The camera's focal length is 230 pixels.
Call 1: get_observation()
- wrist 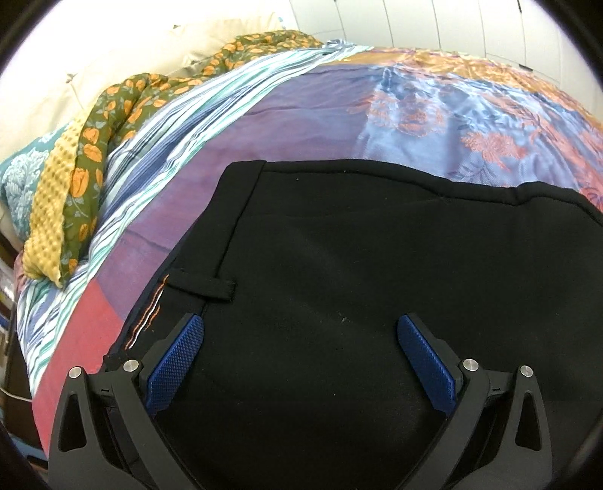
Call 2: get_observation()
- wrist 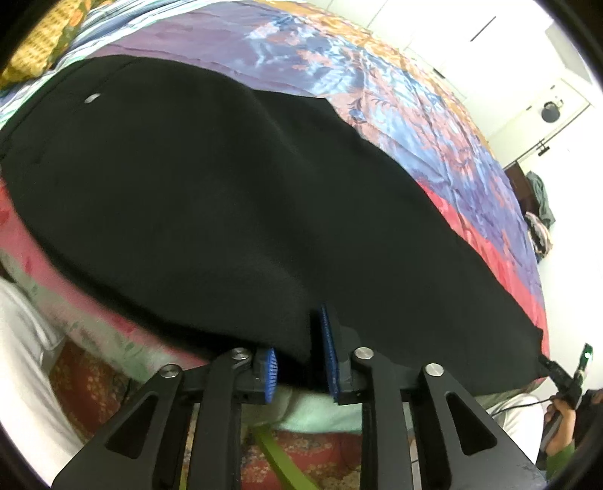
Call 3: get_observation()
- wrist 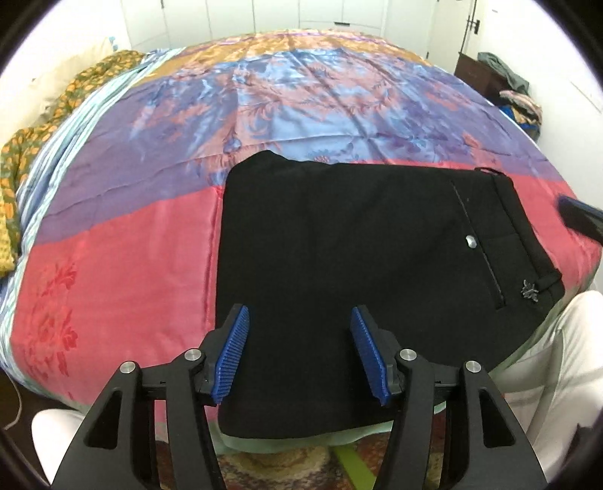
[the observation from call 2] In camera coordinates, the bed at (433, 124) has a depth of 16.4 in.
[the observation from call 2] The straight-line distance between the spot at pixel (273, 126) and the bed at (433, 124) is 18.4 in.
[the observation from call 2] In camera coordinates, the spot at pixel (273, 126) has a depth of 6.2 in.
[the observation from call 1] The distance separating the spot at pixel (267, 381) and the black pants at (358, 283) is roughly 2.3 in.
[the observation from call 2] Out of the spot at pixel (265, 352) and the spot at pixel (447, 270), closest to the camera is the spot at pixel (265, 352).
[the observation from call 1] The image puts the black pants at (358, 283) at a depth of 4.1 in.
